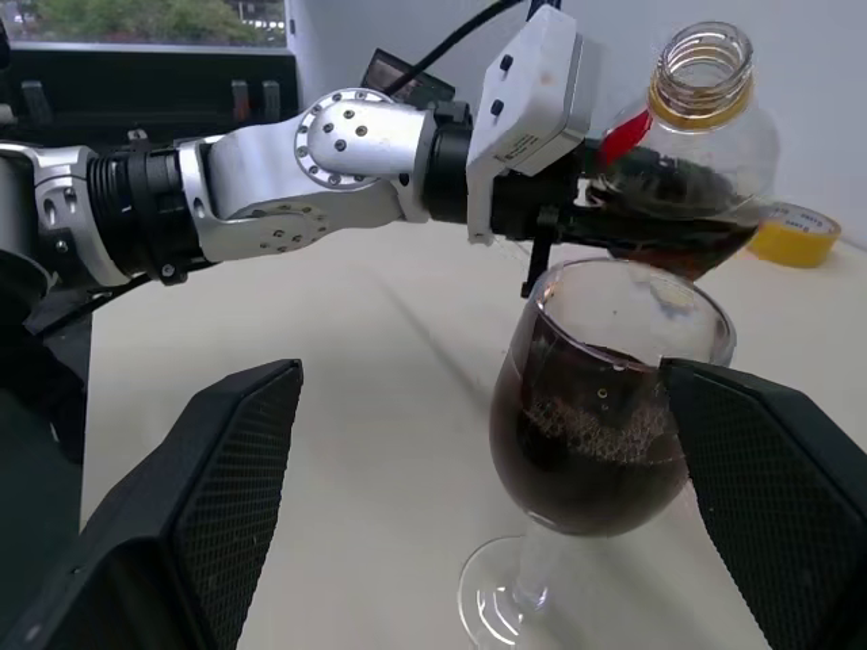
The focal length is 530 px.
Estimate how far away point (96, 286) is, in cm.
26.6
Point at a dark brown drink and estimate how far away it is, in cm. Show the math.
Pixel: (585, 447)
Edges: (495, 395), (680, 487)
Span in pixels = √((680 − 495)² + (487 − 395)²) = 207 px
Real span ≈ 6.4 cm
Depth = focal length × real span / span in pixels = 530 × 6.4 / 207 = 16.4 cm
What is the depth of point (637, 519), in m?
0.169
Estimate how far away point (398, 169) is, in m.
0.249
